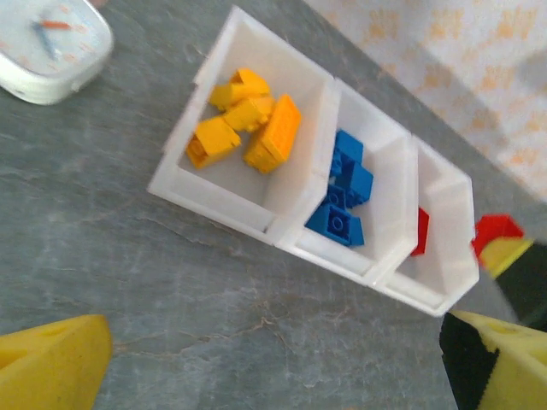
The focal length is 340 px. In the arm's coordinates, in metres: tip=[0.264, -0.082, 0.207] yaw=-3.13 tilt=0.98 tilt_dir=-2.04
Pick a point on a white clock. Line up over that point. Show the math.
White clock: pixel (55, 42)
Where the gripper would land: (126, 335)
Error right in the picture ≈ -0.088 m
Error up in the picture ≈ 0.209 m
Picture right, in the arm's axes = (cos(yaw), sin(yaw)) = (cos(-3.13), sin(-3.13)) = (-1.000, -0.012)
Picture up, in the arm's axes = (-sin(yaw), cos(yaw)) = (0.012, -1.000)
Move = error right × picture right + error up × picture up = -0.088 × (-1.000, -0.012) + 0.209 × (0.012, -1.000) = (0.091, -0.208) m
Target = tip + move = (0.264, -0.082) + (0.091, -0.208) = (0.355, -0.290) m
Distance to move = √(0.091² + (-0.208)²) = 0.227 m
Lined up already (within 0.02 m)? 0.227 ≥ 0.02, so no
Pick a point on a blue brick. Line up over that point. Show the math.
Blue brick: pixel (350, 147)
Where the gripper would land: (126, 335)
Error right in the picture ≈ 0.214 m
Error up in the picture ≈ 0.207 m
Picture right, in the arm's axes = (cos(yaw), sin(yaw)) = (cos(-3.13), sin(-3.13)) = (-1.000, -0.012)
Picture up, in the arm's axes = (-sin(yaw), cos(yaw)) = (0.012, -1.000)
Move = error right × picture right + error up × picture up = 0.214 × (-1.000, -0.012) + 0.207 × (0.012, -1.000) = (-0.212, -0.210) m
Target = tip + move = (0.264, -0.082) + (-0.212, -0.210) = (0.052, -0.292) m
Distance to move = √((-0.212)² + (-0.210)²) = 0.298 m
Lined up already (within 0.02 m)? 0.298 ≥ 0.02, so no
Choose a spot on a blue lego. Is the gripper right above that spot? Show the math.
Blue lego: pixel (355, 179)
Where the gripper would land: (126, 335)
Error right in the picture ≈ 0.218 m
Error up in the picture ≈ 0.166 m
Picture right, in the arm's axes = (cos(yaw), sin(yaw)) = (cos(-3.13), sin(-3.13)) = (-1.000, -0.012)
Picture up, in the arm's axes = (-sin(yaw), cos(yaw)) = (0.012, -1.000)
Move = error right × picture right + error up × picture up = 0.218 × (-1.000, -0.012) + 0.166 × (0.012, -1.000) = (-0.216, -0.169) m
Target = tip + move = (0.264, -0.082) + (-0.216, -0.169) = (0.048, -0.251) m
Distance to move = √((-0.216)² + (-0.169)²) = 0.274 m
Lined up (within 0.02 m)? 0.274 ≥ 0.02, so no
